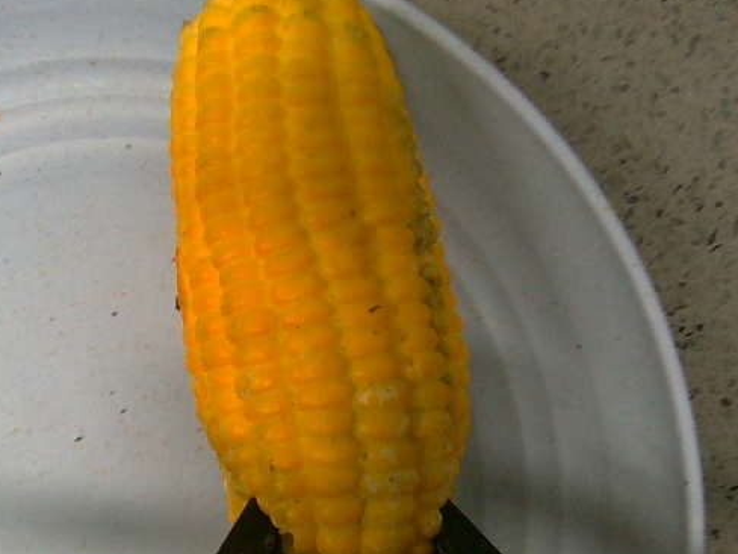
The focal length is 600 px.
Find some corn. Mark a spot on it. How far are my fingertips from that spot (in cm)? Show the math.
Where the fingertips would meet: at (327, 495), depth: about 10.0 cm
Corn: at (328, 356), depth: about 8.1 cm
Ahead = object depth - fingertip depth = 8.1 - 10.0 = -1.9 cm
Right of the fingertips: about -0.1 cm
Down from the fingertips: about -2.3 cm
Straight-line distance = sqrt(ahead^2 + right^2 + down^2) = sqrt((-1.9)^2 + (-0.1)^2 + (-2.3)^2) = 3.0 cm
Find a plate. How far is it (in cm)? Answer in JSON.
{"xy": [12, 519], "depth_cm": 13.1}
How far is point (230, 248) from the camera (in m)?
0.09
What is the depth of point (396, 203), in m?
0.09
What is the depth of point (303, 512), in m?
0.08
